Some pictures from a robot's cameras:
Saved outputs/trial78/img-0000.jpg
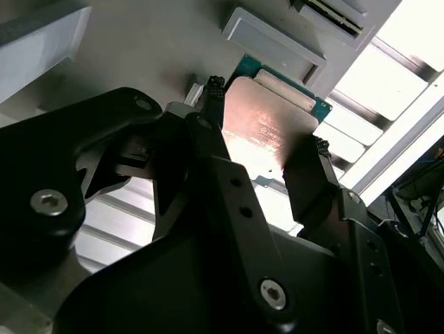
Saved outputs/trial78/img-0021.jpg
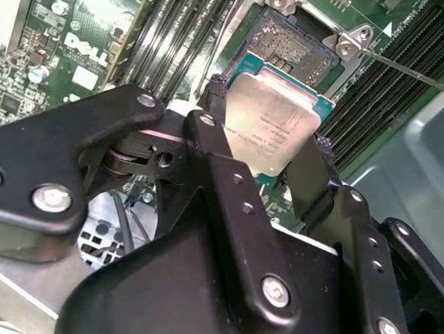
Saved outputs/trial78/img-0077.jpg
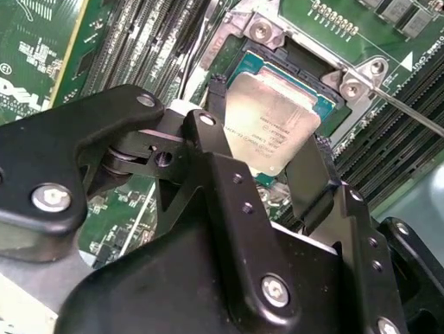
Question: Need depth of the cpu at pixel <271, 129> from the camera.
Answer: about 14.7cm

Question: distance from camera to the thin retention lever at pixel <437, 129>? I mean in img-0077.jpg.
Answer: about 10.6cm

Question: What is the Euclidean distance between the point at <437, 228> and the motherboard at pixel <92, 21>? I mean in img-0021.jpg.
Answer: about 21.3cm

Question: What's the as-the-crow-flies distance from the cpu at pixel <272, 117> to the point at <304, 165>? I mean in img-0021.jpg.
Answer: about 2.5cm

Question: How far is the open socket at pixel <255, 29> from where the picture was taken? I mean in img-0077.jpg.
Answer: about 13.1cm

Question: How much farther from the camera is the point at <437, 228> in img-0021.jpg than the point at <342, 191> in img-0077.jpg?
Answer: 4.6cm

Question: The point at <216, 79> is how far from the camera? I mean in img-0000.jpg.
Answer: about 14.2cm

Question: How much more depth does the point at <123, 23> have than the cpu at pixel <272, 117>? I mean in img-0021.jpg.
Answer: about 4.8cm

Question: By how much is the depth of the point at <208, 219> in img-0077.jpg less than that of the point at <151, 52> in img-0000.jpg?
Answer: 11.5cm

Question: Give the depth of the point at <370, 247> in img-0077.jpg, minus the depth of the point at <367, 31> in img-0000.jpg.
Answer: -9.0cm

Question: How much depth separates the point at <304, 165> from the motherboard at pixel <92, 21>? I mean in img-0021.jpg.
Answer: about 4.7cm

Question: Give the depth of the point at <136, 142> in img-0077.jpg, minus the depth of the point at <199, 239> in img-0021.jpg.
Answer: 2.6cm

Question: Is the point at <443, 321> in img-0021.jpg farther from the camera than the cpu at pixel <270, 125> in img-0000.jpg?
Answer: nope

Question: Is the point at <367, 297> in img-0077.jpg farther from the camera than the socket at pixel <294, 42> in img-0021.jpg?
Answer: nope

